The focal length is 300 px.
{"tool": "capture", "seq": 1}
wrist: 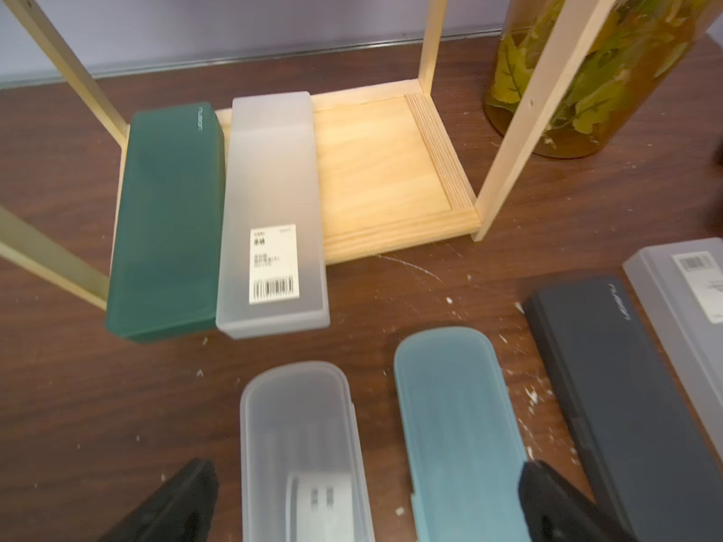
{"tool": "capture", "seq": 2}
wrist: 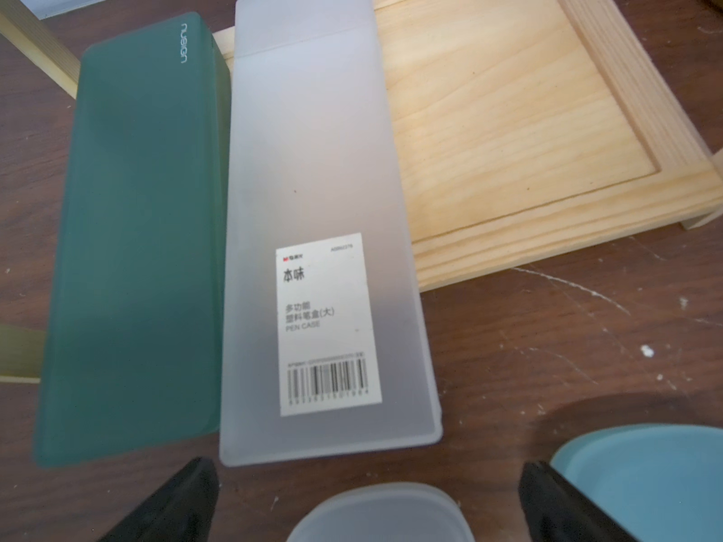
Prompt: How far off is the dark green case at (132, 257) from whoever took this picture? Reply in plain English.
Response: 0.128 m or so.

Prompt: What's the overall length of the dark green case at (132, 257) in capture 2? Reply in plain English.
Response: Around 0.195 m, longest side.

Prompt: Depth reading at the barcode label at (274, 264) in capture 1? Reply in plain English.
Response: The barcode label at (274, 264) in capture 1 sits about 0.208 m away.

